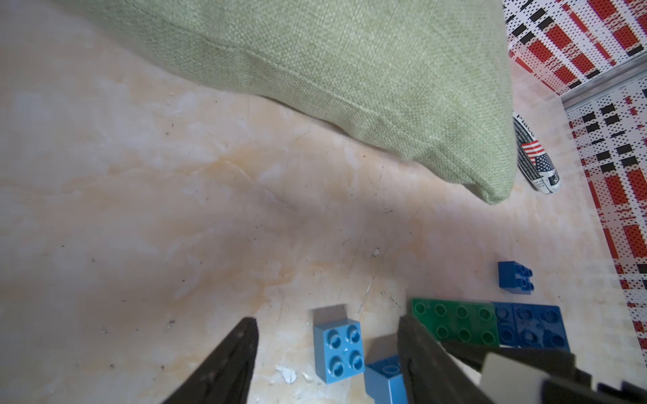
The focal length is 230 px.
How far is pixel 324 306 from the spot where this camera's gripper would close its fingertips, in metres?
0.09

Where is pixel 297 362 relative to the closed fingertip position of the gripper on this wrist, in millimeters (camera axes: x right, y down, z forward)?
(-22, 60, 69)

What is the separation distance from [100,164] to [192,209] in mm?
59

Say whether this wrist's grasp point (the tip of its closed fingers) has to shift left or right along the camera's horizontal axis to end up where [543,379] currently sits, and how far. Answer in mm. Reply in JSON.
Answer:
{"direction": "right", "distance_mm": 76}

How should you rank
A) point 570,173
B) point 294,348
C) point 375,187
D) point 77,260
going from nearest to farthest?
1. point 77,260
2. point 294,348
3. point 375,187
4. point 570,173

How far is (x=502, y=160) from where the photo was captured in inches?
6.15

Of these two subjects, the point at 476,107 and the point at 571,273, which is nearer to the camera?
the point at 476,107

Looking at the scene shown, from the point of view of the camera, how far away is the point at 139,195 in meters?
0.15

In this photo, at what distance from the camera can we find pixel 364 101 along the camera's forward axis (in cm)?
13.9

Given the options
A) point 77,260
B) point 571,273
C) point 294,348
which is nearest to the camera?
point 77,260

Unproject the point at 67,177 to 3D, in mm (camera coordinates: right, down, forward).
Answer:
(-156, -13, 136)

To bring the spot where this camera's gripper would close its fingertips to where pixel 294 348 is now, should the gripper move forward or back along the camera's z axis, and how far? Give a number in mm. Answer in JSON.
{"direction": "forward", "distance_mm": 70}

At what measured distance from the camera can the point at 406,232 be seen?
0.24 meters

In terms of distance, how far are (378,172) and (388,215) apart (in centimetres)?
4.5

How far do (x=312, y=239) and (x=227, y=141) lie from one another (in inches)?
4.01

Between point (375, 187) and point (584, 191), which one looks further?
point (584, 191)

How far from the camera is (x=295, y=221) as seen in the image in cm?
19.1

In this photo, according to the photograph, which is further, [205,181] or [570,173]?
[570,173]

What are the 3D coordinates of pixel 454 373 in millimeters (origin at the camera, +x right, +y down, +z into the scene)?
(35, 45, 63)

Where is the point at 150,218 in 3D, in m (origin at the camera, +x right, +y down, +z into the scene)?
(-0.116, 0.011, 0.149)

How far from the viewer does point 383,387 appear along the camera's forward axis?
0.541ft

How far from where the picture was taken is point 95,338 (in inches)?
4.91

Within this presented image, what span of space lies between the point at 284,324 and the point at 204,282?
0.06 m

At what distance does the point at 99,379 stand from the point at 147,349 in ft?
0.07

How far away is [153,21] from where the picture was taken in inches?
4.55

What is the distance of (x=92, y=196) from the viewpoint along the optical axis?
139 millimetres

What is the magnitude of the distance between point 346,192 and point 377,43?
0.12 metres
